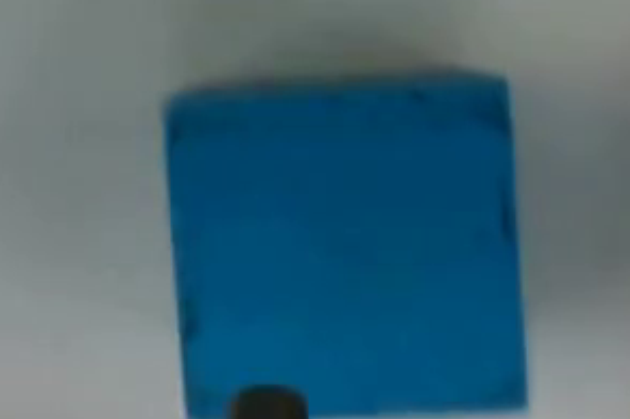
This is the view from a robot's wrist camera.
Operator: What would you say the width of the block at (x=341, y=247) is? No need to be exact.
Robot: About 5 cm, judging by the image.
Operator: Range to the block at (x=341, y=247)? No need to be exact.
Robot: Close to 20 cm.
